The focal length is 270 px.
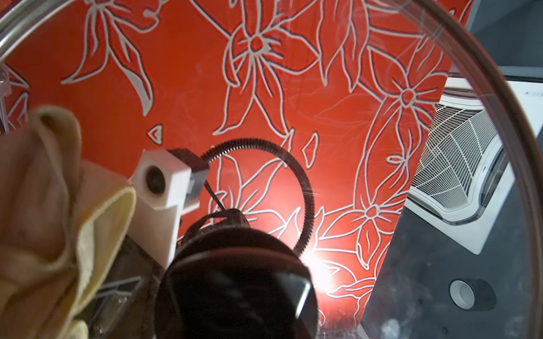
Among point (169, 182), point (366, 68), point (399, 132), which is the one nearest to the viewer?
point (169, 182)

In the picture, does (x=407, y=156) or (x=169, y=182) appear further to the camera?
(x=407, y=156)

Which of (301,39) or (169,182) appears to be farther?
(301,39)

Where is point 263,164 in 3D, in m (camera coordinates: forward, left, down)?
(0.653, 0.022, -0.012)

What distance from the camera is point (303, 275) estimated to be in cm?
8.3

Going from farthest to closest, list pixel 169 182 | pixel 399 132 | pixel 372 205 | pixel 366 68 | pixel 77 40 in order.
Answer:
pixel 372 205
pixel 399 132
pixel 366 68
pixel 77 40
pixel 169 182

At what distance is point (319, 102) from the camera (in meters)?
0.633

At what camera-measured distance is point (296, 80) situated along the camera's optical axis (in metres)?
0.603

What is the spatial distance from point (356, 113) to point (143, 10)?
0.508 meters

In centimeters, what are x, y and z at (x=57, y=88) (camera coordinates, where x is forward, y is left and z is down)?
(49.2, 43.9, -15.6)

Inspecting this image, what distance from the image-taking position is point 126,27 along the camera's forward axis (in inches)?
19.27

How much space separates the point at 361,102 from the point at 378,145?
11.8cm

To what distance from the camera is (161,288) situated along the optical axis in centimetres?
8.0

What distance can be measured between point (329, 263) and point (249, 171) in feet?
1.202

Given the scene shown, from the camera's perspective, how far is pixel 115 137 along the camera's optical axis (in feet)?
1.802

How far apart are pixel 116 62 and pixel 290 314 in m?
0.584

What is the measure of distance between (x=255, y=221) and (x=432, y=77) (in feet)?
1.758

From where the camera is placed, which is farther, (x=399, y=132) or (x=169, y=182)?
(x=399, y=132)

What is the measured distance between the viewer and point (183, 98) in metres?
0.557

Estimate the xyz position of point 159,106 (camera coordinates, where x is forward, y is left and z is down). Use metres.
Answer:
(0.551, 0.243, -0.128)

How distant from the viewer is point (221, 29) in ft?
1.745

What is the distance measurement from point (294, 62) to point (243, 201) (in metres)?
0.328

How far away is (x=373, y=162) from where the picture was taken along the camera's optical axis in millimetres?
723
